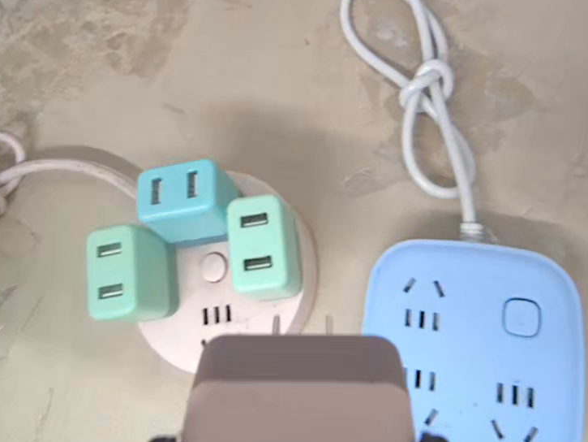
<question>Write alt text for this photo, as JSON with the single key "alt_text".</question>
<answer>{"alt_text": "A round pale power strip holding green and teal plug adapters beside a blue power strip on a mottled beige surface"}</answer>
<question>Tell me how far into the scene the point seen at (x=297, y=427) sits, measured from the camera. Round it.</question>
<answer>10 cm</answer>
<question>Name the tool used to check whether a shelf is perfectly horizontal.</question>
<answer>A spirit level</answer>
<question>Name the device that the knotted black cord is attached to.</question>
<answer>The knotted cord is white, not black; it's attached to a power strip.</answer>
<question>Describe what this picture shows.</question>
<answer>Two power strips, one round and pale with three green and teal plug adapters in it and one blue with a knotted white cord, lie on a mottled beige surface, with a brownish block-shaped object with two prongs at the bottom edge.</answer>
<question>How far does the camera sit from the blue power strip seen at (x=477, y=361)? Round it.</question>
<answer>25 cm</answer>
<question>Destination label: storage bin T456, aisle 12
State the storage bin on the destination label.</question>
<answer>T456</answer>
